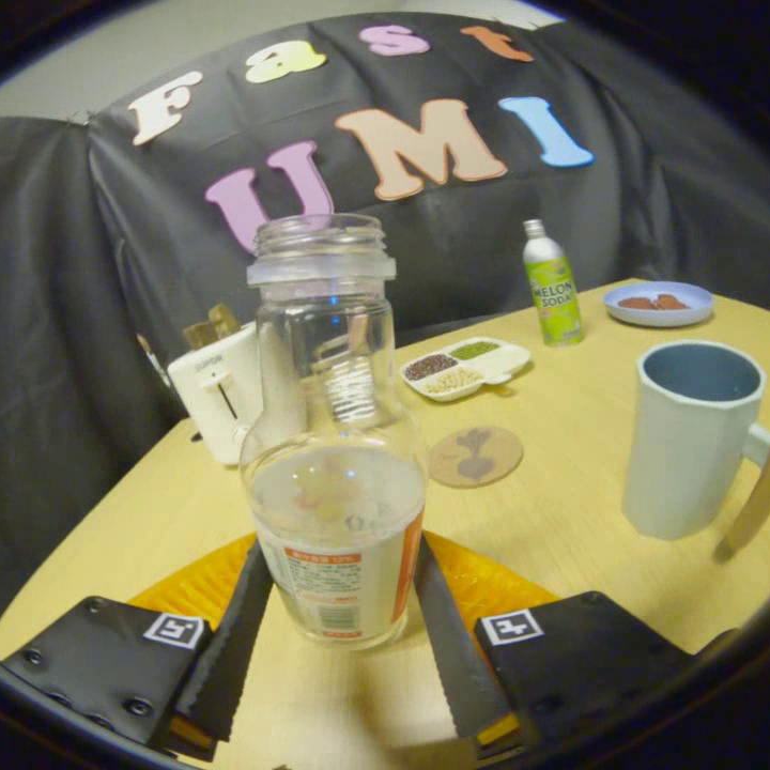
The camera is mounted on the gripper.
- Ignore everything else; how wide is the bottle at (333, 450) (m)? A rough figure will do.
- 0.05 metres
